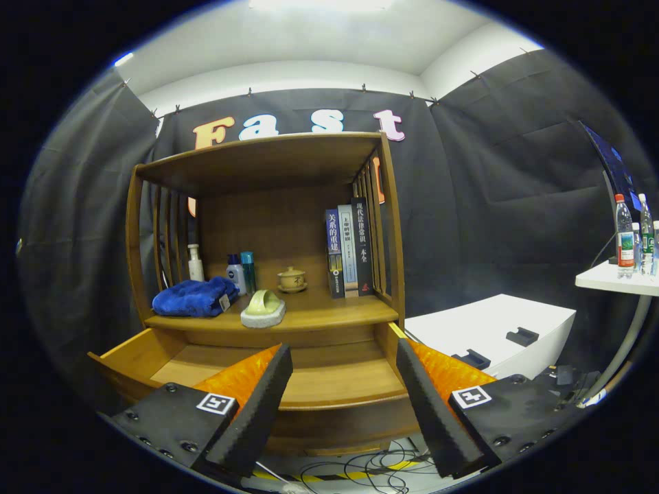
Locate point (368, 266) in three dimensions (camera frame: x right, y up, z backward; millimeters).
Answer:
(95, -55, -547)

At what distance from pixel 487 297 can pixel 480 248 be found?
31.6 centimetres

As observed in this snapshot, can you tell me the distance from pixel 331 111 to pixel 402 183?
2.141 ft

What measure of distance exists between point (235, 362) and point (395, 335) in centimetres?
35.6

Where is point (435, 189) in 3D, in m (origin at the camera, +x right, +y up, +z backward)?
(0.588, 0.376, -1.126)

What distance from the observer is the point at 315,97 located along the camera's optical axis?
1092 mm

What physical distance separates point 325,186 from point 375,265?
1.257ft

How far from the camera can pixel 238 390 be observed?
7.8cm

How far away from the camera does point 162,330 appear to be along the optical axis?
0.379 meters

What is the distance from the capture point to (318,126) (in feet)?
3.562

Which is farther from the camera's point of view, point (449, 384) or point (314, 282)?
point (314, 282)

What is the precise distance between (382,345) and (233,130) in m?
1.341

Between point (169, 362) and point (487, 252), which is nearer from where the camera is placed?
point (169, 362)

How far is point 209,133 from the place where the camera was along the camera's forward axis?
1.011 meters

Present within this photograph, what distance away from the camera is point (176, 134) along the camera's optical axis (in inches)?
38.73

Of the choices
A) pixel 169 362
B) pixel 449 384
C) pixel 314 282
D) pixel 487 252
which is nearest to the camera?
pixel 449 384

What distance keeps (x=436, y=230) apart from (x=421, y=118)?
88.1 centimetres

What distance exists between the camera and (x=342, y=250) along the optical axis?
0.546 meters

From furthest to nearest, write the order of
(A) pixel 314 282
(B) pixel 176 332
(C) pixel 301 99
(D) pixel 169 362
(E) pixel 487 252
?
(C) pixel 301 99 > (E) pixel 487 252 > (A) pixel 314 282 > (B) pixel 176 332 > (D) pixel 169 362

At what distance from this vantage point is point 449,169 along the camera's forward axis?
3.762ft

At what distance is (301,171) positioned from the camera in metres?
0.580

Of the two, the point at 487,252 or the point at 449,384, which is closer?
the point at 449,384

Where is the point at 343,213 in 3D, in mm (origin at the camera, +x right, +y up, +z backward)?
(34, 94, -548)
